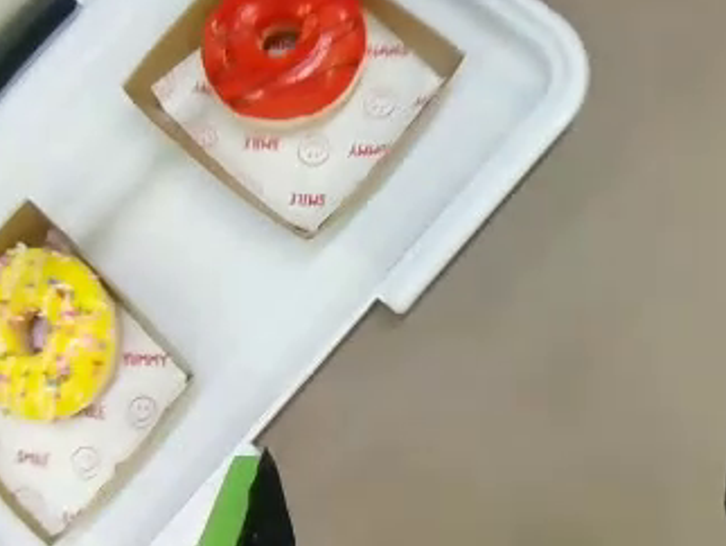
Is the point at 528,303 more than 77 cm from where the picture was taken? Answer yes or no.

no

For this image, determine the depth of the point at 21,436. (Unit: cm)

42.6 cm

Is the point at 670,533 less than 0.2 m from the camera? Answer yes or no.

no

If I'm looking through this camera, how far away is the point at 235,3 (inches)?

16.9 in

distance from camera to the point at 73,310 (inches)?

16.2 in

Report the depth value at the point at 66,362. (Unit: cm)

40.9 cm

